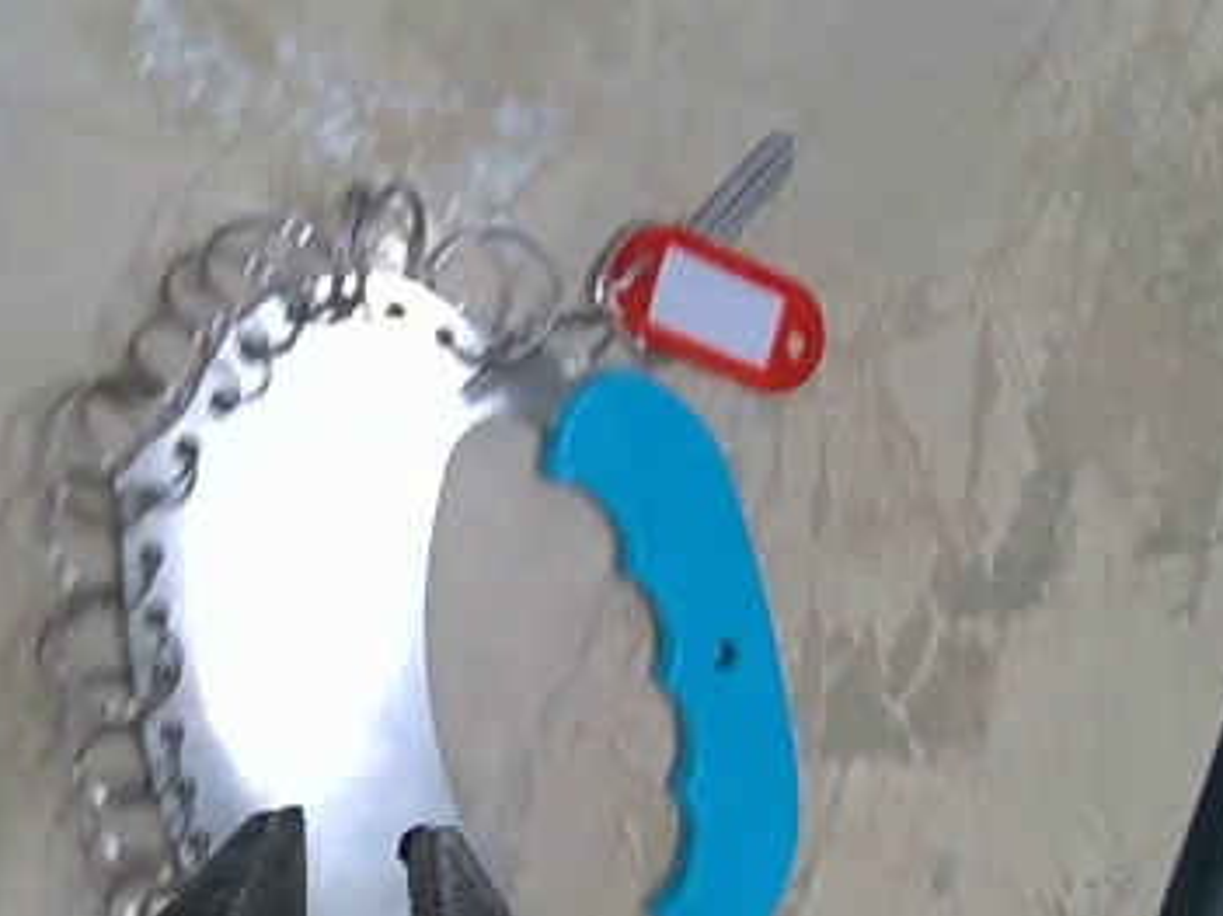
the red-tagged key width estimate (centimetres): 2.2
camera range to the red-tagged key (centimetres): 25.3
